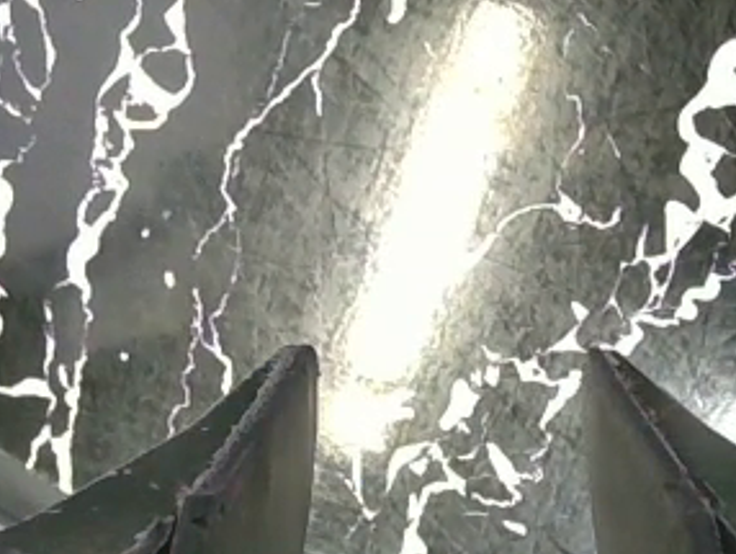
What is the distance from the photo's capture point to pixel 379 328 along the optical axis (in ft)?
0.90

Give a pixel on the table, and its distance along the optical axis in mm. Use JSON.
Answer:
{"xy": [474, 3], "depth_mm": 248}

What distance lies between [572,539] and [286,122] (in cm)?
13.4

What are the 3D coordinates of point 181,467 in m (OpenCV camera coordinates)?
(-0.018, 0.019, 0.102)

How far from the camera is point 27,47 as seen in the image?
1.002 ft

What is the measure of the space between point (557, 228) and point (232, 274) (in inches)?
3.74

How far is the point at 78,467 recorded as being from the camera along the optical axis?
0.33 m

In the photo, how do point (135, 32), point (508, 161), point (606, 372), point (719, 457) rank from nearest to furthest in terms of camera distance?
1. point (719, 457)
2. point (606, 372)
3. point (508, 161)
4. point (135, 32)

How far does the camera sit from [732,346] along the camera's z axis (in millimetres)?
237

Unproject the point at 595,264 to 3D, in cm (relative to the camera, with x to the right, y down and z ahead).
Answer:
(5.7, -0.3, 24.7)

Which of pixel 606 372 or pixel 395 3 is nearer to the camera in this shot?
pixel 606 372

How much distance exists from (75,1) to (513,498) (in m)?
0.19

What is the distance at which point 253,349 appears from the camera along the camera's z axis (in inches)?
11.48

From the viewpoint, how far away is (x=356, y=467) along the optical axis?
0.934ft

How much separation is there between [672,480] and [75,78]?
0.25 metres

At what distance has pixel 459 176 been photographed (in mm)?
257

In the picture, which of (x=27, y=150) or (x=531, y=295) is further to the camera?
(x=27, y=150)

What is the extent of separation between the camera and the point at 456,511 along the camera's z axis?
0.900 feet
